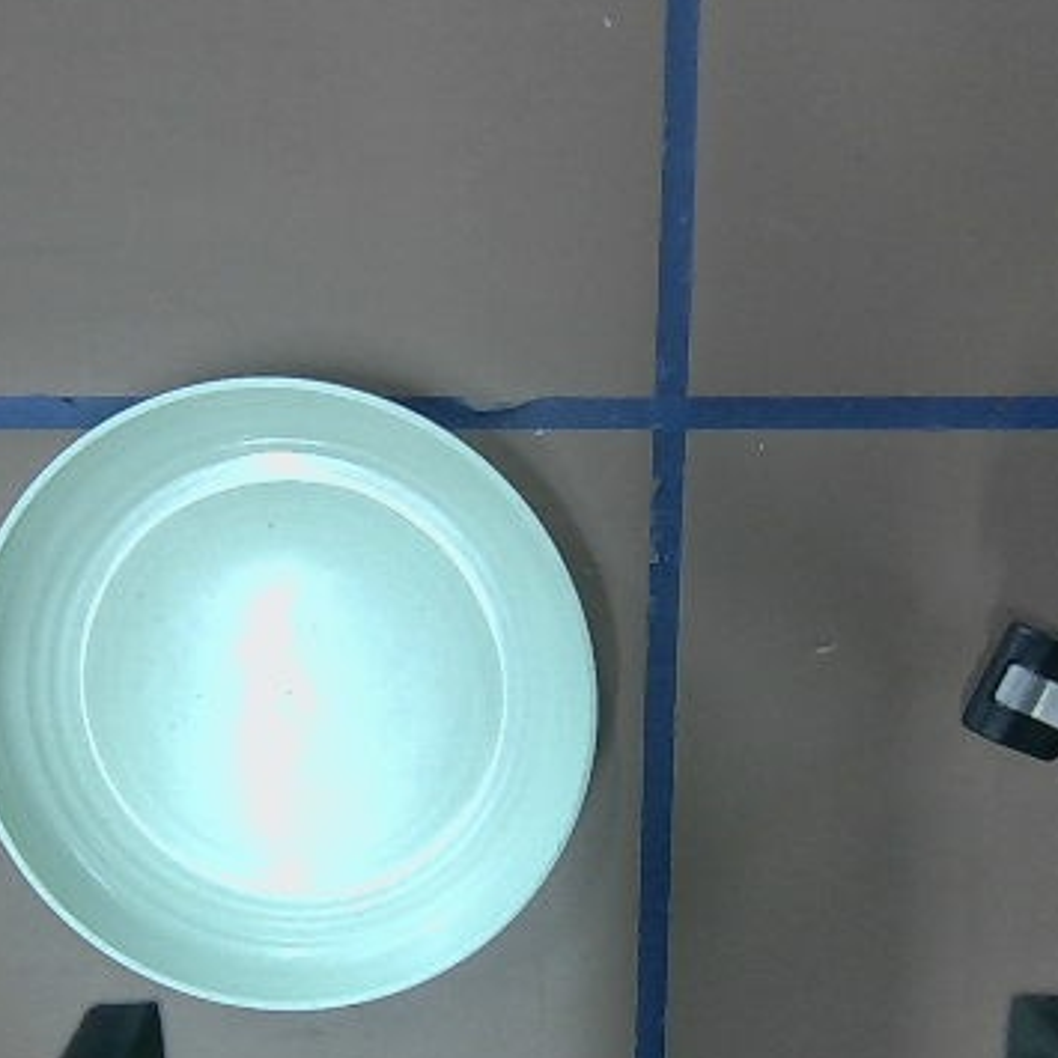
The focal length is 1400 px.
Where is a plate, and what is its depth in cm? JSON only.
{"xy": [284, 680], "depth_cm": 44.2}
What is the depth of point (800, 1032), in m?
0.461
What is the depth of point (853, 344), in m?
0.418
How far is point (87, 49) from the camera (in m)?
0.415
